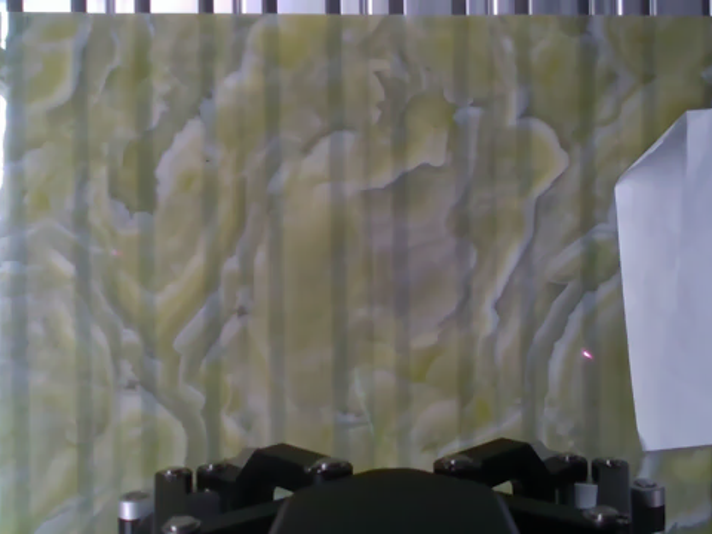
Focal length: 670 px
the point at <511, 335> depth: 16.5 in.
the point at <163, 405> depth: 17.0 in.
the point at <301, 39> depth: 16.8 in.
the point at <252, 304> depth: 16.9 in.
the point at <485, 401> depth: 16.6 in.
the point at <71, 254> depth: 17.1 in.
